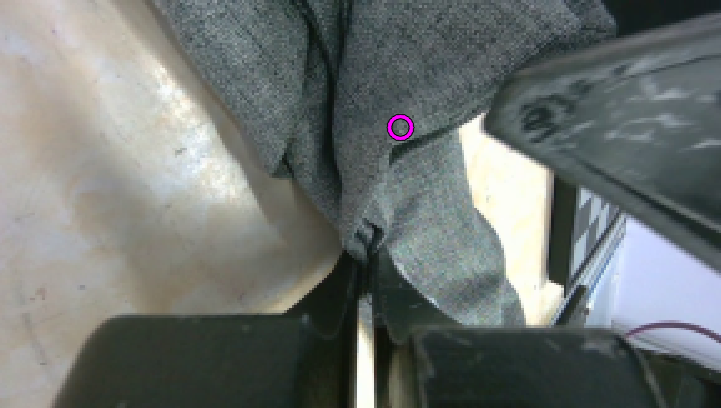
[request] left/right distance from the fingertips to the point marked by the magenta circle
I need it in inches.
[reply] Laterally, the point marked by the magenta circle lies away from the gripper tips by 0.3 inches right.
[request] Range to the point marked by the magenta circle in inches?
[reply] Relative to the camera, the point marked by the magenta circle sits at a depth of 3.4 inches.
